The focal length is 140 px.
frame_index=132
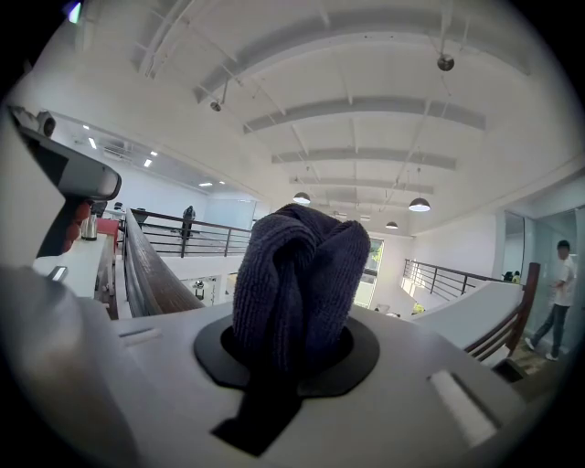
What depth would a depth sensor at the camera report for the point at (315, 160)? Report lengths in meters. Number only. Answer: 3.0
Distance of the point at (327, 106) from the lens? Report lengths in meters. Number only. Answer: 1.7
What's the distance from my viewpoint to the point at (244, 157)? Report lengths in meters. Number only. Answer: 2.8
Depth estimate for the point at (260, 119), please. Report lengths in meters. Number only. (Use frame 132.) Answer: 2.2
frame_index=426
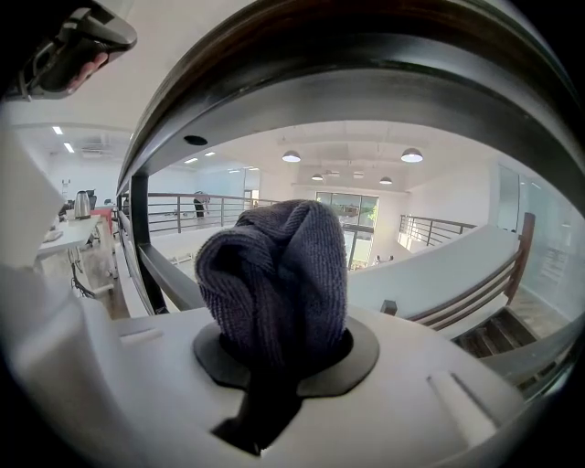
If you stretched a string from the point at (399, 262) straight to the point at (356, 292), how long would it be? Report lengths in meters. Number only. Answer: 0.5
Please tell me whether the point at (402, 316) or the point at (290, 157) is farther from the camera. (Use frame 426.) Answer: point at (290, 157)
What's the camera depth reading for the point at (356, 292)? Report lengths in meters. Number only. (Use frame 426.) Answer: 1.1
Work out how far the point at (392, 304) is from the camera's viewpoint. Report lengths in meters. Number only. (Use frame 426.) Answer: 1.0
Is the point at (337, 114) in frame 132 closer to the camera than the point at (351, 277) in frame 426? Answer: no
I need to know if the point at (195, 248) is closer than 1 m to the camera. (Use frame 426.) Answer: no
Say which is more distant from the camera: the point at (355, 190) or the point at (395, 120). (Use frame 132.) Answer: point at (355, 190)
